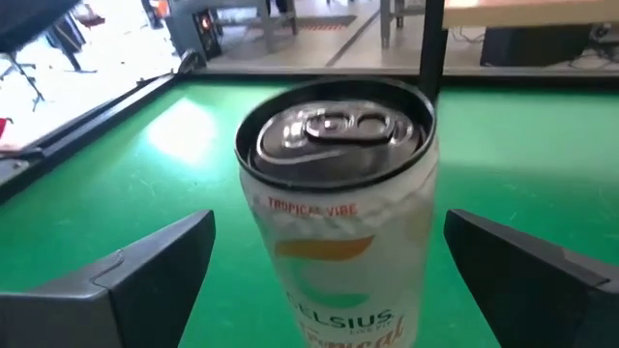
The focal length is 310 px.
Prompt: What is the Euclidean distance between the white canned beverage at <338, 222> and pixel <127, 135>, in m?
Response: 0.462 m

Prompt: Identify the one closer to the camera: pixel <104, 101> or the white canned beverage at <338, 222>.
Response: The white canned beverage at <338, 222>

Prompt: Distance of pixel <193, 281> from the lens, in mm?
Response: 92 mm

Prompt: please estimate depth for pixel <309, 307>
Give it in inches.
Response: 4.3 in

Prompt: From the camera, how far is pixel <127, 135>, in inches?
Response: 17.7 in

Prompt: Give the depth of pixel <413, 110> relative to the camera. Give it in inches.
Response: 3.7 in

